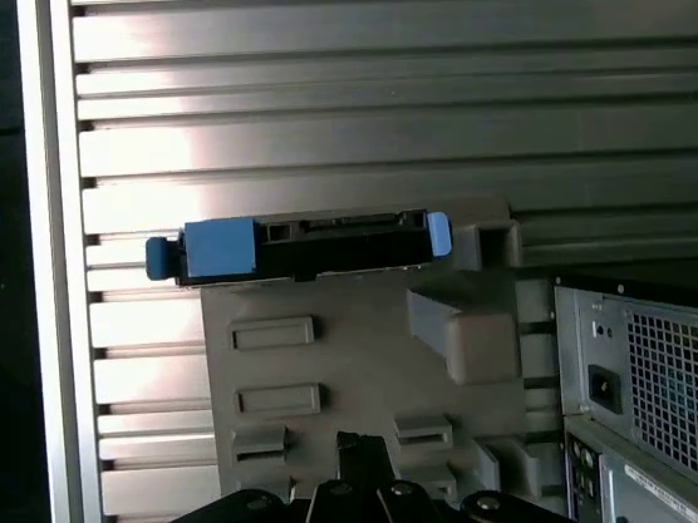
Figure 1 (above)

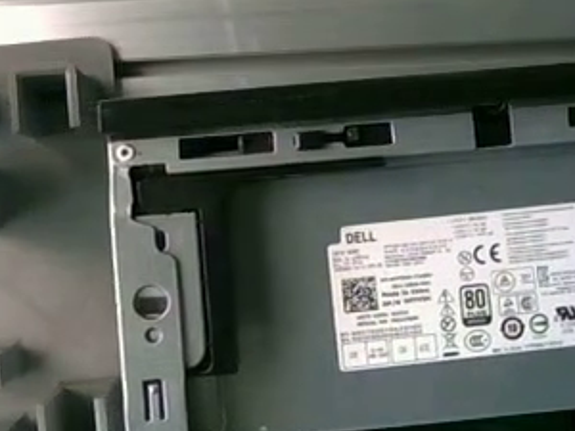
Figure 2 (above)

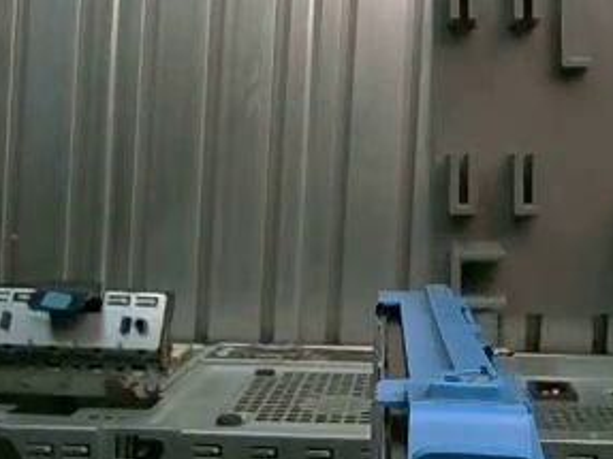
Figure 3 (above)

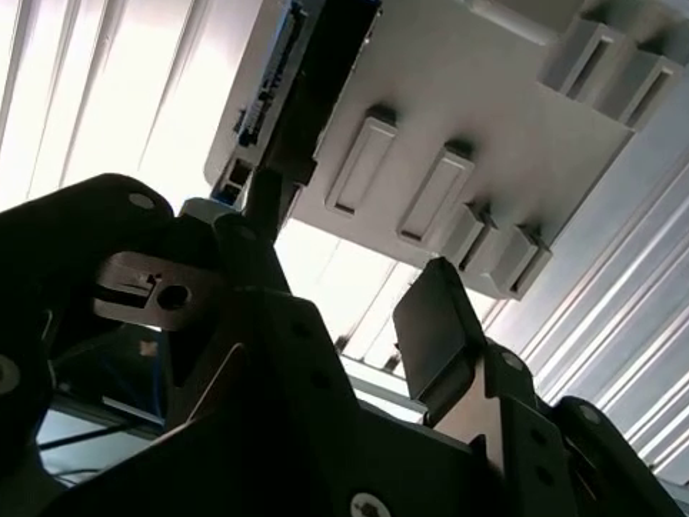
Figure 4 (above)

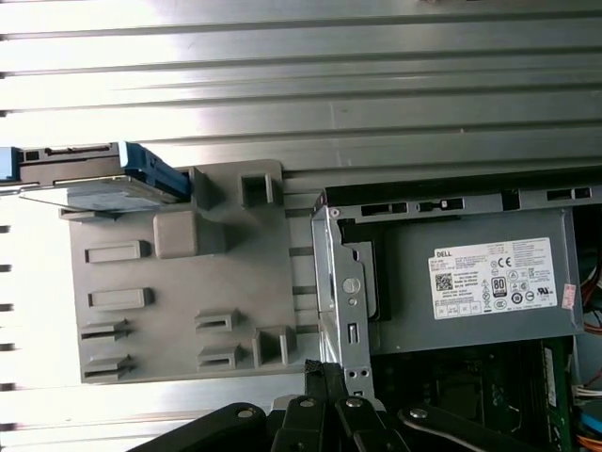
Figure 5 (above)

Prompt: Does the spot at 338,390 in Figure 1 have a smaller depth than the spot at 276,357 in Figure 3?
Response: Yes.

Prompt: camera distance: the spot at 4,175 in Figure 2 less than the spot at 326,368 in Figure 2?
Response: No.

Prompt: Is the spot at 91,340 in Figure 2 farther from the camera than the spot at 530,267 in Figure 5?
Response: Yes.

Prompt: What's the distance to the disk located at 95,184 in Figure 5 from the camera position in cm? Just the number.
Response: 23.5

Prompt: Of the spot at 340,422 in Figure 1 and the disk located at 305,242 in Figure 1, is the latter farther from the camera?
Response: No.

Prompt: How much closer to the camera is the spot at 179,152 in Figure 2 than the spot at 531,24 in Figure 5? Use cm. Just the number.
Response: 18.2

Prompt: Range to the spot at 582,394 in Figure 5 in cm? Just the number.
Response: 34.0

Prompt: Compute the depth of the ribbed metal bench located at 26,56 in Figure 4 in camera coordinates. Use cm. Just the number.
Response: 29.3

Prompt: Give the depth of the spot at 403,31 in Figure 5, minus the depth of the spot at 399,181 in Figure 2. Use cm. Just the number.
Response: 16.7

